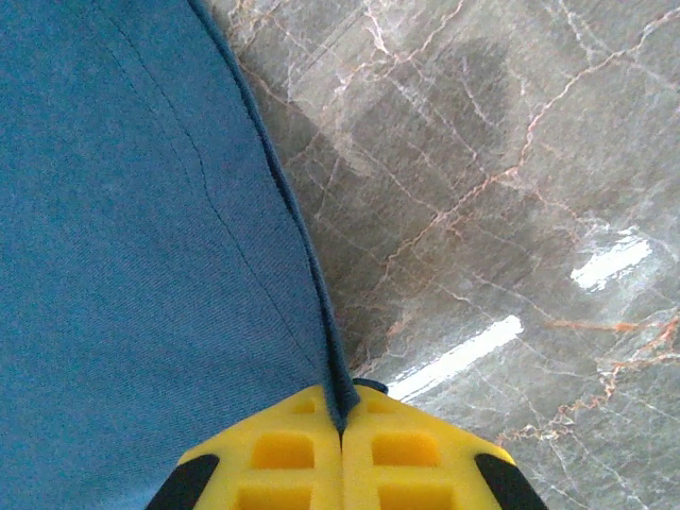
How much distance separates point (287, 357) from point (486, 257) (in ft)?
0.208

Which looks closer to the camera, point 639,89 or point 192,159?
point 639,89

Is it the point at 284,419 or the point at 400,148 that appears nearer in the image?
the point at 284,419

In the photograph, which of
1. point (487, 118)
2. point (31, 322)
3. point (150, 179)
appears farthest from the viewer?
point (31, 322)

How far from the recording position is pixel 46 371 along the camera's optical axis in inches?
5.83

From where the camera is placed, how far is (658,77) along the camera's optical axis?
3.39 inches

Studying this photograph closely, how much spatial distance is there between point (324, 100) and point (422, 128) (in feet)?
0.081

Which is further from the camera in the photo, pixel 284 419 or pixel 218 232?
pixel 218 232

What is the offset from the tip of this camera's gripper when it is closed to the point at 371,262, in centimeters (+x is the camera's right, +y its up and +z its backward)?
(0.7, 3.2, -2.0)

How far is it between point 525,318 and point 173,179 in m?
0.102

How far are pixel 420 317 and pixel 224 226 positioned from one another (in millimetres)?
60

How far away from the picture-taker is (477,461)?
61mm

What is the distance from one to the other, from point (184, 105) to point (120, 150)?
0.024 meters

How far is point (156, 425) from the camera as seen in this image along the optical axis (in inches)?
5.70

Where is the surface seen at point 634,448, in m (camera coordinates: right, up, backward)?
(0.081, -0.055, -0.115)

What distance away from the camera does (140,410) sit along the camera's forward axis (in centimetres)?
14.5

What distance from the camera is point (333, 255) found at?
11.5 centimetres

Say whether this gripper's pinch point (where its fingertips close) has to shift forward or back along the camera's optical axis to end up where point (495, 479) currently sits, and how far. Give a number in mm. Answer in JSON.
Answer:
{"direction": "back", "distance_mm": 36}

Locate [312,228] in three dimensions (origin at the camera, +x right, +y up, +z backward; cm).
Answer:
(-0.9, 0.6, -11.4)

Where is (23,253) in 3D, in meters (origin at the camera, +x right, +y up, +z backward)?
(-0.104, -0.001, -0.133)

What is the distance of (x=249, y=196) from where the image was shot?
0.366 feet

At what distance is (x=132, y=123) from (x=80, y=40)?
2.4cm

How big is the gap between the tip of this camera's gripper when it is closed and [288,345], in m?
0.034

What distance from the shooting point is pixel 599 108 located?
0.090m

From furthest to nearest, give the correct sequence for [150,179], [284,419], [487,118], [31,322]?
[31,322] → [150,179] → [487,118] → [284,419]

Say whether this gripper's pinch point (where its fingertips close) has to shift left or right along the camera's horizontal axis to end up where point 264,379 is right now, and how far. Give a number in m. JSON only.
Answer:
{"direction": "left", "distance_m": 0.025}

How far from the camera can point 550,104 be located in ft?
0.302
